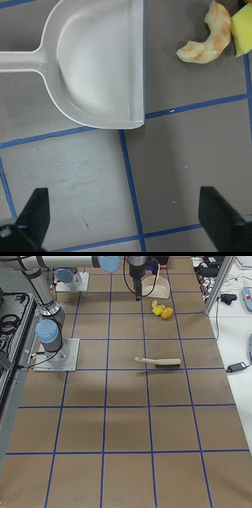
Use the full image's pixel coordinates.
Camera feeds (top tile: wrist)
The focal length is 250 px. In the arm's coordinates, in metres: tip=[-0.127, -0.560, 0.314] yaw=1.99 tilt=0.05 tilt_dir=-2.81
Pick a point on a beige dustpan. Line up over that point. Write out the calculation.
Beige dustpan: pixel (91, 64)
Spot straight below the gripper: (116, 125)
Error right in the image ≈ -0.042 m
Error up in the image ≈ 0.105 m
Image right, in the arm's axes = (cos(yaw), sin(yaw)) = (cos(1.99), sin(1.99)) = (-0.407, 0.913)
Image up, in the arm's axes = (-sin(yaw), cos(yaw)) = (-0.913, -0.407)
Move = error right × image right + error up × image up = -0.042 × (-0.407, 0.913) + 0.105 × (-0.913, -0.407) = (-0.079, -0.081) m
New position = tip + move = (-0.127, -0.560) + (-0.079, -0.081) = (-0.206, -0.641) m
Length of the move = √((-0.079)² + (-0.081)²) = 0.113 m
Lined up before moving (within 0.02 m)? 0.113 ≥ 0.02, so no
